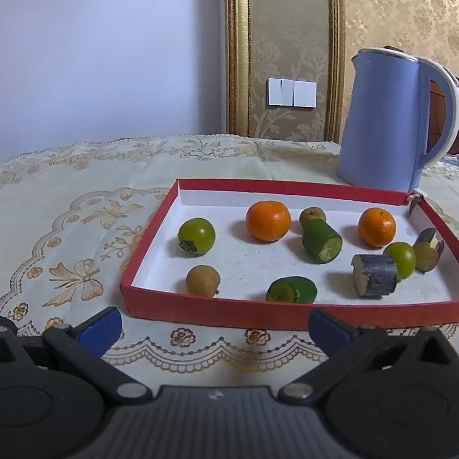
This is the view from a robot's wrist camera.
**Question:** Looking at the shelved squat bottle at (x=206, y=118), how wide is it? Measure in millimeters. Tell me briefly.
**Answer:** I don't see any shelved squat bottle in this image.

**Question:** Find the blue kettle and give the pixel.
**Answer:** (x=383, y=121)

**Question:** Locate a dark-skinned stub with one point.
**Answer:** (x=374, y=275)

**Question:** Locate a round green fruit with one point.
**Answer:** (x=197, y=235)

